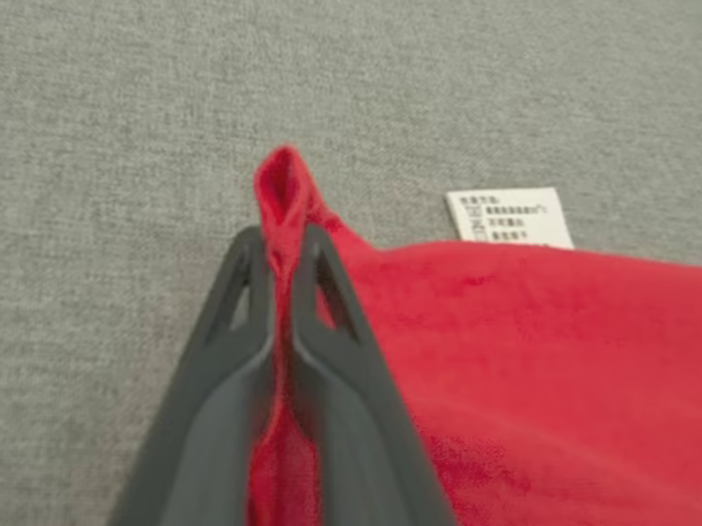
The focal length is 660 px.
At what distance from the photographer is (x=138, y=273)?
4.21 inches

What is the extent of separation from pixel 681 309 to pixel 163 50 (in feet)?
0.388

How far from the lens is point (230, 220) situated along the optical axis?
0.119 meters

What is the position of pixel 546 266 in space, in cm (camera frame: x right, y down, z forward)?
(3.7, 0.0, 13.1)

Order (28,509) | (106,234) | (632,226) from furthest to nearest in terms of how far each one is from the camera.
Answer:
(632,226) > (106,234) > (28,509)

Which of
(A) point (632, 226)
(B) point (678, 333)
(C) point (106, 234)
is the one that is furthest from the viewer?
(A) point (632, 226)

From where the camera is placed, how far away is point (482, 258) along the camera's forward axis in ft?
0.421

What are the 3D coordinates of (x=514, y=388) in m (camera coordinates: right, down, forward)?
(0.027, 0.021, 0.118)

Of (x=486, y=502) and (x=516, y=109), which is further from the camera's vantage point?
(x=516, y=109)

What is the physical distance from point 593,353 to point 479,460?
3.5cm

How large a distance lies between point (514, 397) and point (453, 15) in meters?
0.115

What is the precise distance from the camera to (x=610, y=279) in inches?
5.27

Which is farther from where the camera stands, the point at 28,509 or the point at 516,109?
the point at 516,109

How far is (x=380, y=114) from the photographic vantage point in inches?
5.84

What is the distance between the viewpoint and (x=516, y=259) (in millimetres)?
130

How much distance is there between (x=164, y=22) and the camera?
5.63 inches

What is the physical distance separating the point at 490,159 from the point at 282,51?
0.054 meters

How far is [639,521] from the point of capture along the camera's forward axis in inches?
4.23

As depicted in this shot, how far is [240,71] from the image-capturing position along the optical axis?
0.465 feet

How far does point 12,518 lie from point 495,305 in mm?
86

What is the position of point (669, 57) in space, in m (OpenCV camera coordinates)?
(0.099, -0.065, 0.213)

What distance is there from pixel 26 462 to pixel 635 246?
12.8cm

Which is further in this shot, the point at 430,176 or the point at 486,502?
the point at 430,176
